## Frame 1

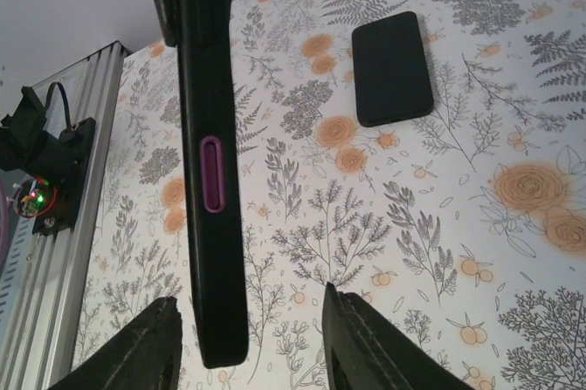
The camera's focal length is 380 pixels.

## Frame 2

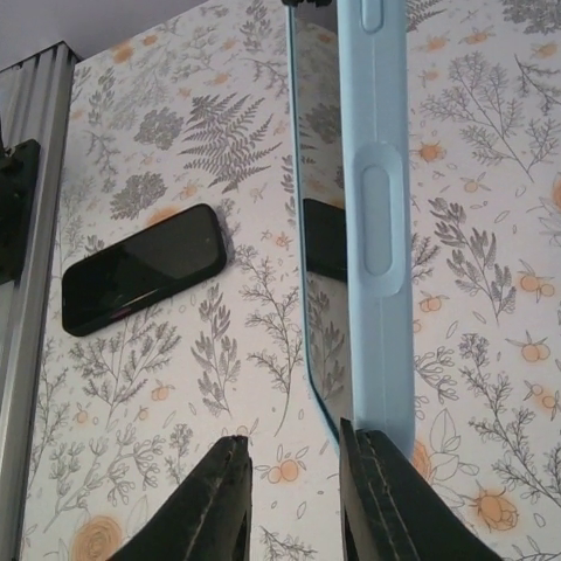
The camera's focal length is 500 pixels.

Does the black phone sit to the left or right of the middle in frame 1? right
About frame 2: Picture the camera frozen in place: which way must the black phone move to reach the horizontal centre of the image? right
